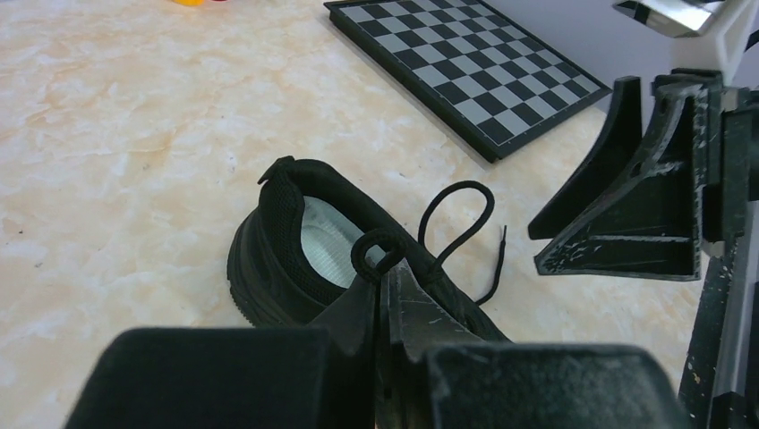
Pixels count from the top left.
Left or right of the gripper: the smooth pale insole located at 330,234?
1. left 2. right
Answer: 1
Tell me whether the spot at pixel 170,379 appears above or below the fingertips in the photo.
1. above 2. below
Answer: 2
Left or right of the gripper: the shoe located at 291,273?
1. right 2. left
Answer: 2
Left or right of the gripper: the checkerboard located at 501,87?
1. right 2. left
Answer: 1
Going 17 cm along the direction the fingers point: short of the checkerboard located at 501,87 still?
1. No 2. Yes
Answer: 2
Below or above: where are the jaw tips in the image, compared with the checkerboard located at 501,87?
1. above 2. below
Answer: 2
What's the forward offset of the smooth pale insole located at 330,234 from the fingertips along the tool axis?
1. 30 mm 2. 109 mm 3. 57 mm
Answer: 3
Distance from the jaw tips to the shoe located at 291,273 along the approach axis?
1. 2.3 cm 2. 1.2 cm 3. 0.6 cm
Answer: 1
